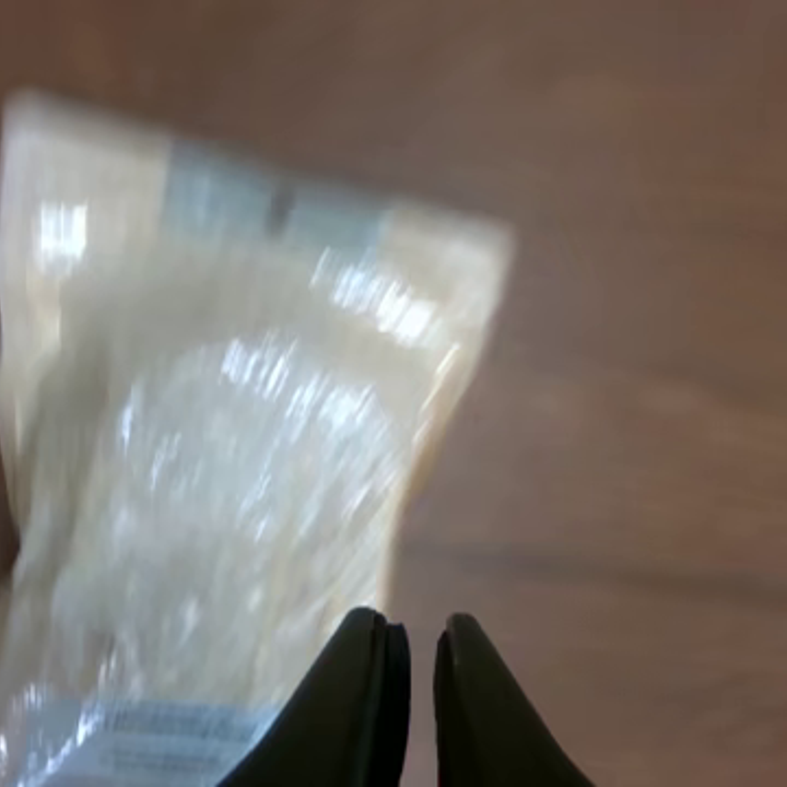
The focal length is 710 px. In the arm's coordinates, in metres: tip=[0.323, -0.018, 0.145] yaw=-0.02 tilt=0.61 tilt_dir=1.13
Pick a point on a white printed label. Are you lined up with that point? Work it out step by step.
White printed label: at (101, 744)
Spot straight below the gripper: (296, 544)
Error right in the image ≈ -0.051 m
Error up in the image ≈ -0.052 m
Image right, in the arm's axes = (cos(yaw), sin(yaw)) = (cos(-0.02), sin(-0.02)) = (1.000, -0.020)
Image up, in the arm's axes = (-sin(yaw), cos(yaw)) = (0.020, 1.000)
Move = error right * image right + error up * image up = -0.051 * (1.000, -0.020) + (-0.052) * (0.020, 1.000) = (-0.052, -0.051) m
Goal = tip + move = (0.323, -0.018) + (-0.052, -0.051) = (0.271, -0.069) m
Length of the move = sqrt((-0.052)^2 + (-0.051)^2) = 0.073 m
Lined up (within 0.02 m)? 0.073 >= 0.02, so no
